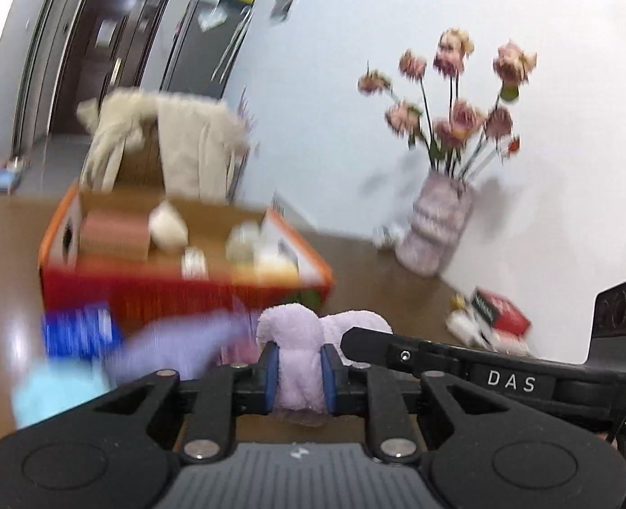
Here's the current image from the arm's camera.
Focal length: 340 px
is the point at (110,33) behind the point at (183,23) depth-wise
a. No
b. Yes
b. Yes

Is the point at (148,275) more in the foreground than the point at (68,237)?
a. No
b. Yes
b. Yes

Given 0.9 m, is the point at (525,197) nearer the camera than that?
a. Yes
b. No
a. Yes

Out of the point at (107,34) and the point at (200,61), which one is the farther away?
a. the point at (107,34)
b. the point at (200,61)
a. the point at (107,34)

